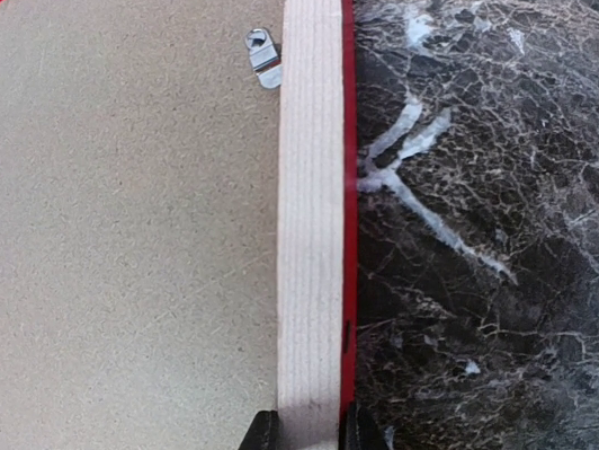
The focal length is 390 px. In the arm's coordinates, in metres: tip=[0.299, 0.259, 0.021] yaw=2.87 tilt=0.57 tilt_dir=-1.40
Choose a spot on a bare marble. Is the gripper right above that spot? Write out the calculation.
Bare marble: pixel (519, 81)
Spot straight below the gripper: (317, 418)
Offset right in the image ≈ 0.059 m
Offset up in the image ≈ 0.094 m
Image right, in the arm's axes = (cos(yaw), sin(yaw)) = (cos(2.87), sin(2.87)) = (-0.963, 0.268)
Image up, in the arm's axes = (-sin(yaw), cos(yaw)) = (-0.268, -0.963)
Move = offset right × image right + offset up × image up = 0.059 × (-0.963, 0.268) + 0.094 × (-0.268, -0.963) = (-0.082, -0.075) m
Target = tip + move = (0.299, 0.259) + (-0.082, -0.075) = (0.217, 0.184) m
Distance to move = √((-0.082)² + (-0.075)²) = 0.111 m
Lined up (within 0.02 m)? 0.111 ≥ 0.02, so no
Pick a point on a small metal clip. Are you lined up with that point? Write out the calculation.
Small metal clip: pixel (265, 56)
Spot straight below the gripper: (317, 418)
Offset right in the image ≈ -0.014 m
Offset up in the image ≈ 0.103 m
Image right, in the arm's axes = (cos(yaw), sin(yaw)) = (cos(2.87), sin(2.87)) = (-0.963, 0.268)
Image up, in the arm's axes = (-sin(yaw), cos(yaw)) = (-0.268, -0.963)
Move = offset right × image right + offset up × image up = -0.014 × (-0.963, 0.268) + 0.103 × (-0.268, -0.963) = (-0.014, -0.103) m
Target = tip + move = (0.299, 0.259) + (-0.014, -0.103) = (0.285, 0.156) m
Distance to move = √((-0.014)² + (-0.103)²) = 0.104 m
Lined up (within 0.02 m)? 0.104 ≥ 0.02, so no
